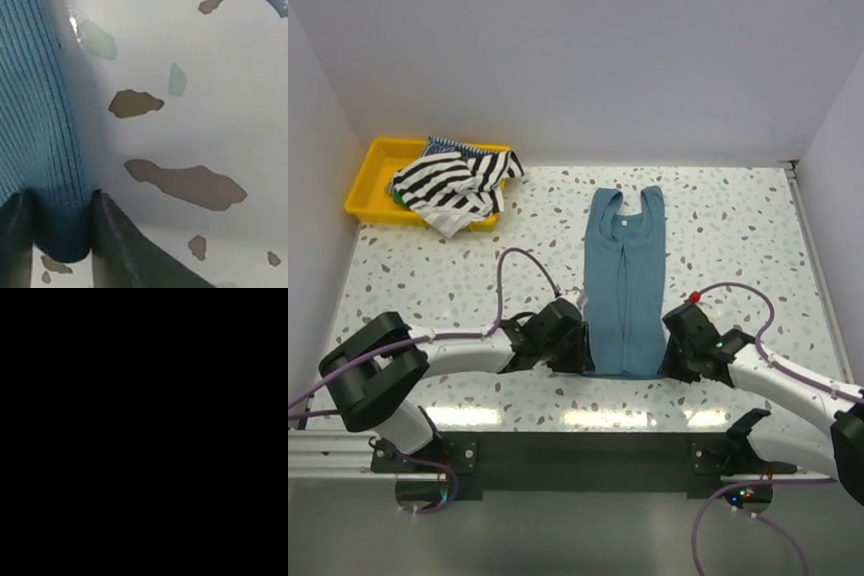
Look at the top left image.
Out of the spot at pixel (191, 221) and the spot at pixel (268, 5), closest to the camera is the spot at pixel (268, 5).
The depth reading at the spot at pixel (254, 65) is 13 centimetres.
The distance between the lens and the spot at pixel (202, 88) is 13 centimetres.
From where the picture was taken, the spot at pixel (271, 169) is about 14 centimetres away.
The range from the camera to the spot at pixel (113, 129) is 14 centimetres.
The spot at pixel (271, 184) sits 14 centimetres from the camera.
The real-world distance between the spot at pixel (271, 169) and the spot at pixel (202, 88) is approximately 3 centimetres.
